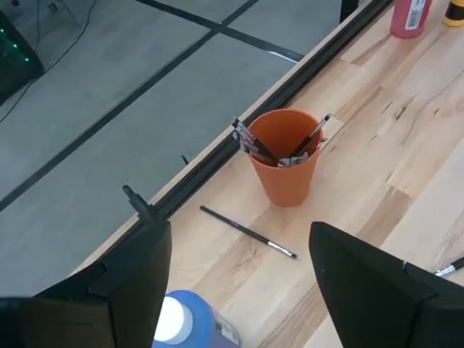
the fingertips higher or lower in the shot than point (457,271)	higher
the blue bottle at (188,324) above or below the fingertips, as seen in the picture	below
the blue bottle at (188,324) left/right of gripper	left
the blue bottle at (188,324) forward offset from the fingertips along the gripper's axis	6.5cm
